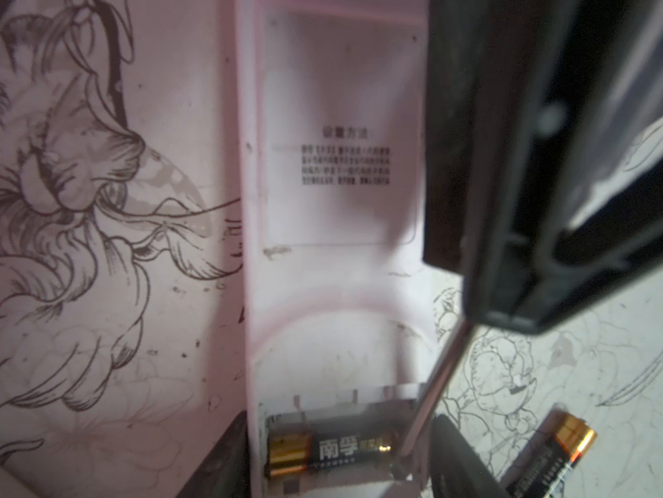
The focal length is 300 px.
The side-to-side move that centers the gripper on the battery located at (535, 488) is 71 mm to the right.
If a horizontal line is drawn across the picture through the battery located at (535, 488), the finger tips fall above it.
